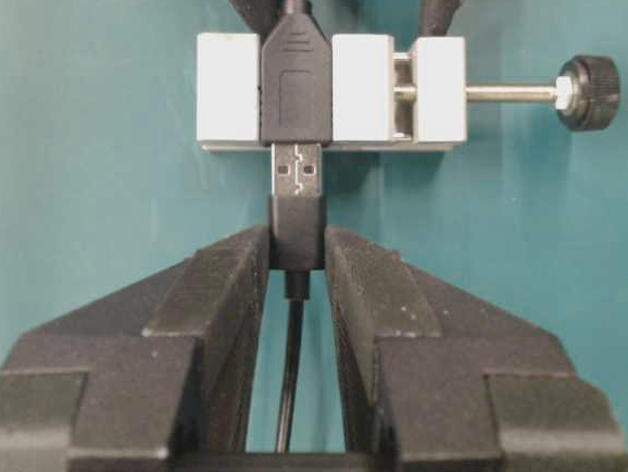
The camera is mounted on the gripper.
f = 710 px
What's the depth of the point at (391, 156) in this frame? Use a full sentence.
From where the picture was taken, the point at (391, 156) is about 14 cm away.
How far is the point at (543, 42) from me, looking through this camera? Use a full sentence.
The point at (543, 42) lies at roughly 14 cm from the camera.
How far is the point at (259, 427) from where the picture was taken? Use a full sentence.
The distance between the lens and the point at (259, 427) is 14 cm.
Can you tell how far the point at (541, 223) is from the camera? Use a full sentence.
The depth of the point at (541, 223) is 14 cm.
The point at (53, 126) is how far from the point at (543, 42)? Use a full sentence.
The point at (543, 42) and the point at (53, 126) are 10 cm apart.
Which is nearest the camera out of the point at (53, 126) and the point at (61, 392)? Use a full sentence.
For the point at (53, 126) versus the point at (61, 392), closer to the camera is the point at (61, 392).
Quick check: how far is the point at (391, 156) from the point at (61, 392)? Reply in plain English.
Straight-line distance, the point at (391, 156) to the point at (61, 392): 9 cm.
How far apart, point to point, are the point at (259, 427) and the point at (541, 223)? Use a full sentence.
The real-world distance between the point at (259, 427) and the point at (541, 223) is approximately 7 cm.
